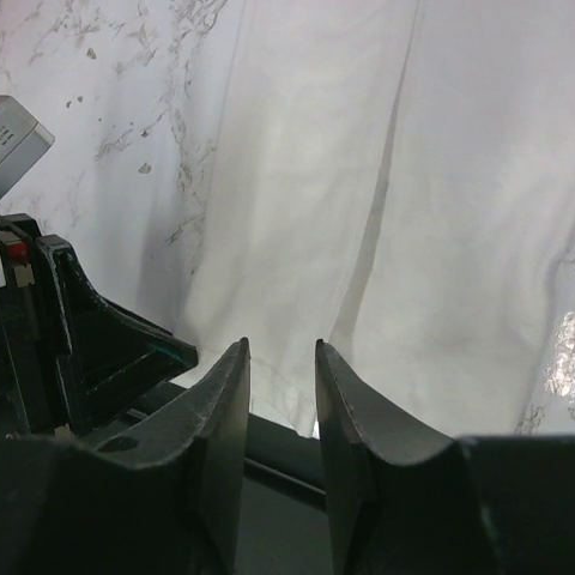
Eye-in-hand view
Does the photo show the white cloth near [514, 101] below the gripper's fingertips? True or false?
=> False
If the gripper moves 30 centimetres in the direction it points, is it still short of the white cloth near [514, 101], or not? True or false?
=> False
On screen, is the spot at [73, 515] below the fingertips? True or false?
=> True
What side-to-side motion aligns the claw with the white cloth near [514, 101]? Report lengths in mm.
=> 116 millimetres to the right
